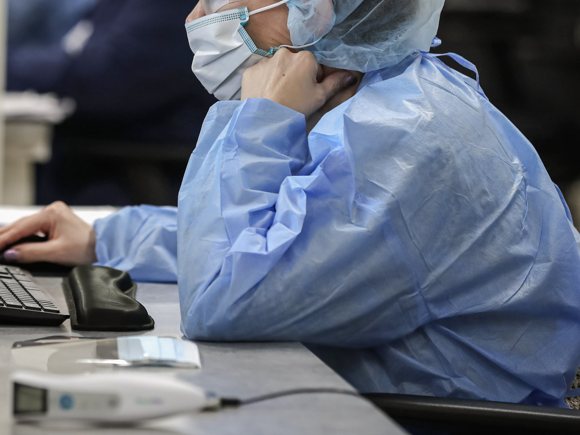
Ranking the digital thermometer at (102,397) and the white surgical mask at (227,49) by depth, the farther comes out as the white surgical mask.
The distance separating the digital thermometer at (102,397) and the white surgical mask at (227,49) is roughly 0.6 metres.
